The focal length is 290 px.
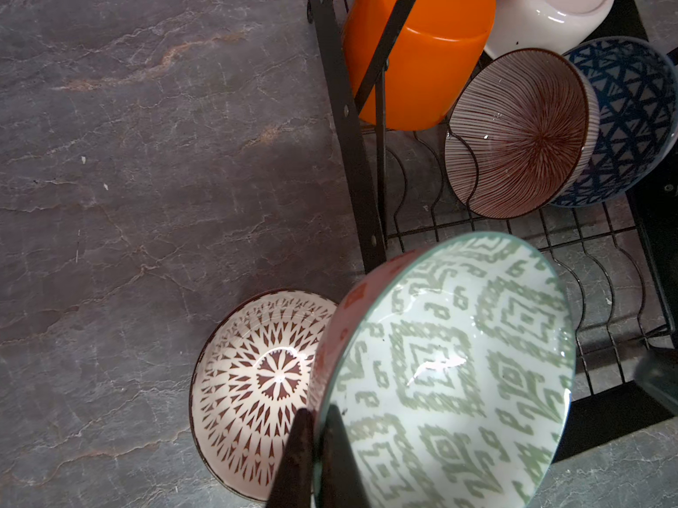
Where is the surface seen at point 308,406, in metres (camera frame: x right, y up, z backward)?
(-0.010, -0.045, -0.092)

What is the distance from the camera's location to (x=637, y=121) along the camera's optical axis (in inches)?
10.00

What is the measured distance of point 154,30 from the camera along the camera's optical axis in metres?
0.261

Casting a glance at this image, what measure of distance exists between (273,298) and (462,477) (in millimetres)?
128

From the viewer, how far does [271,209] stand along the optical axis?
25.9 centimetres

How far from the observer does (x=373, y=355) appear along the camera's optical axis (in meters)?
0.142

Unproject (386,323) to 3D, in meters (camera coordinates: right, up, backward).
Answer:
(0.022, -0.031, -0.143)

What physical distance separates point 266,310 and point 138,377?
0.122m

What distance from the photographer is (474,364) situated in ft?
0.499

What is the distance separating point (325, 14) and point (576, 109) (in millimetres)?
197

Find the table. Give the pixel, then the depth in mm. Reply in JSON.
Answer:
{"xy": [81, 222], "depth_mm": 225}

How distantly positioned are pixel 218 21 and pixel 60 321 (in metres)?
0.284

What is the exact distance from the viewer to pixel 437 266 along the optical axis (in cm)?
13.4

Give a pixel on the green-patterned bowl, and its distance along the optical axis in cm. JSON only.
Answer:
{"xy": [445, 380], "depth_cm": 15.4}

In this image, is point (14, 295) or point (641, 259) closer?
point (14, 295)

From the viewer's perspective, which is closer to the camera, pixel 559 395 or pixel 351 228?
pixel 559 395

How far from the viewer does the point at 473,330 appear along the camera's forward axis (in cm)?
15.1

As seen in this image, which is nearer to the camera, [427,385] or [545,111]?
[427,385]

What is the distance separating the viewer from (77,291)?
0.712ft
